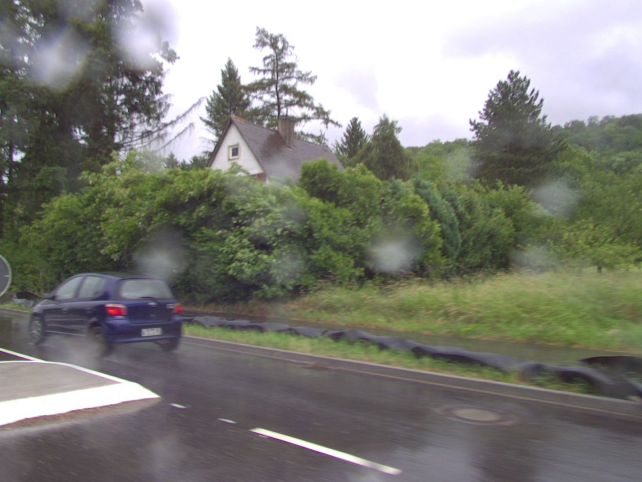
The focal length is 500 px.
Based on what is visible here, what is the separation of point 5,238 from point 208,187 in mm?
24492

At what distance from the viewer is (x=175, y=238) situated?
49.6 feet

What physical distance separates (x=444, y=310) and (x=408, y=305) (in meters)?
0.87

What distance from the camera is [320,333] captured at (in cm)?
1300

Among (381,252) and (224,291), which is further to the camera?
(381,252)

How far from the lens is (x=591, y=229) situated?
25.6 metres

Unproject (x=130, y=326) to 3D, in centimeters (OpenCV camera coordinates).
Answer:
(-298, 130, 758)

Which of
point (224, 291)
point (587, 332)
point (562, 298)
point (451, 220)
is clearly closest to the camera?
point (587, 332)

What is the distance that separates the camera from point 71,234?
18.3 m

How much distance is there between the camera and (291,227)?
1442 cm

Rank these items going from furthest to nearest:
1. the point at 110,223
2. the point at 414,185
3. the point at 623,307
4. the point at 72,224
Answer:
the point at 414,185
the point at 72,224
the point at 110,223
the point at 623,307

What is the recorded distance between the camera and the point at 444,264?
18.0 m

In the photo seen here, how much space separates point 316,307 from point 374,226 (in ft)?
12.3

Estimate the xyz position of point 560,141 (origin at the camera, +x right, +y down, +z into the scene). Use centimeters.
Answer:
(2529, -1020, 5520)

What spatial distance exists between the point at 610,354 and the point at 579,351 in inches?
18.4

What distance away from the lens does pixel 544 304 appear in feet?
34.7

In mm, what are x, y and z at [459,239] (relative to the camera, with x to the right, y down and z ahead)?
(5646, -53, 20913)

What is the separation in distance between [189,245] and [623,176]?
982 inches

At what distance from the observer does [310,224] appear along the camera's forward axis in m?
14.9

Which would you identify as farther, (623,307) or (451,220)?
(451,220)

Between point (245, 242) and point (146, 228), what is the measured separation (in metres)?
3.48

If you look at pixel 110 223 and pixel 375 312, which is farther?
pixel 110 223

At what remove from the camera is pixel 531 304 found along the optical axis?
1100 cm
